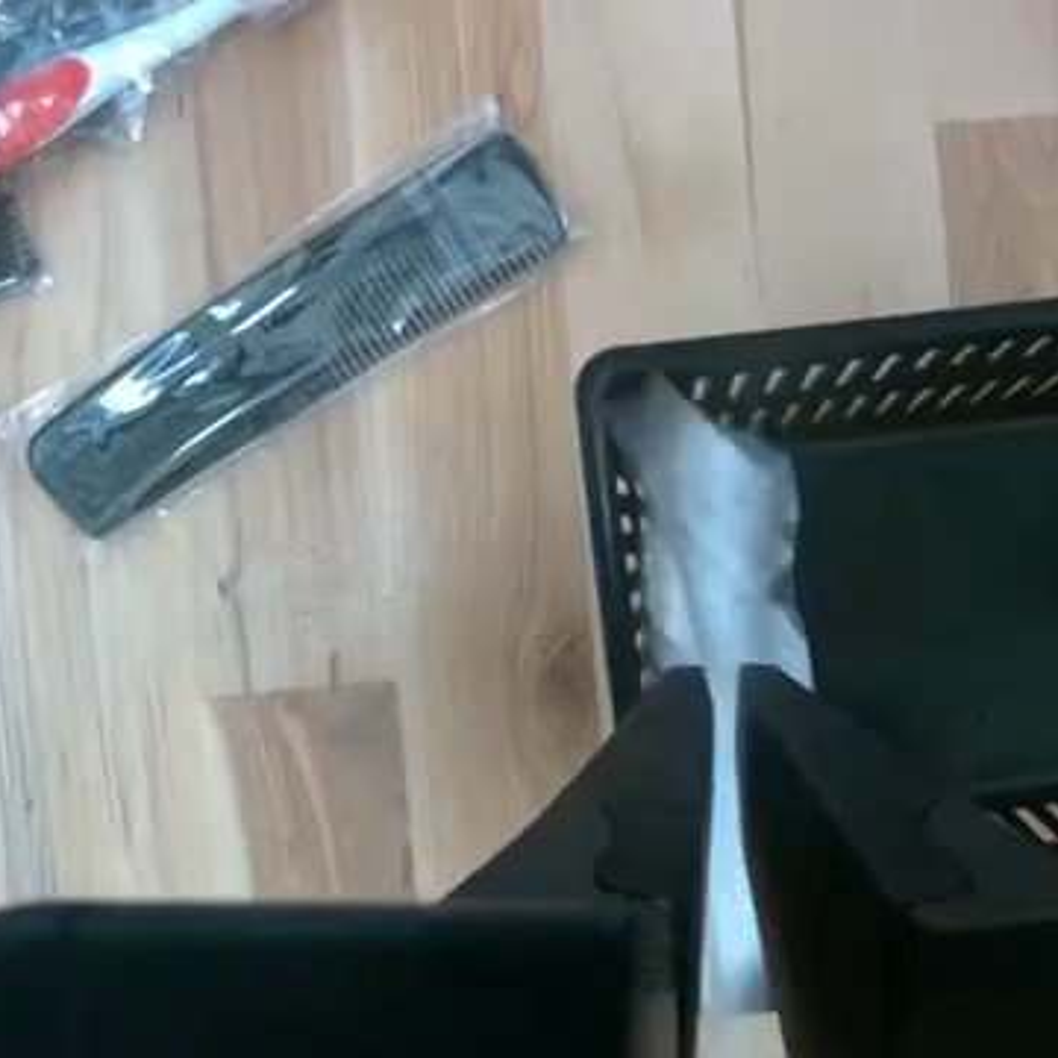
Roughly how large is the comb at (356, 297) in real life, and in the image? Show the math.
Actual size ≈ 12.6 cm
Edge pixels: (48, 490), (544, 180)
Apparent size = √((544 - 48)² + (490 - 180)²) = 585 px
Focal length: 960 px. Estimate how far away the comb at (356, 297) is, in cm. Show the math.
Distance = focal length · actual size / apparent size = 960 · 12.6 / 585 = 20.7 cm
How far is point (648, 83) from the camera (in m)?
0.211
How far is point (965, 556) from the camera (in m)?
0.214
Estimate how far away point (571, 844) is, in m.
0.064
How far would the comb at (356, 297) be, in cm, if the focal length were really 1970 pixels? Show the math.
Distance = focal length · actual size / apparent size = 1970 · 12.6 / 585 = 42.4 cm
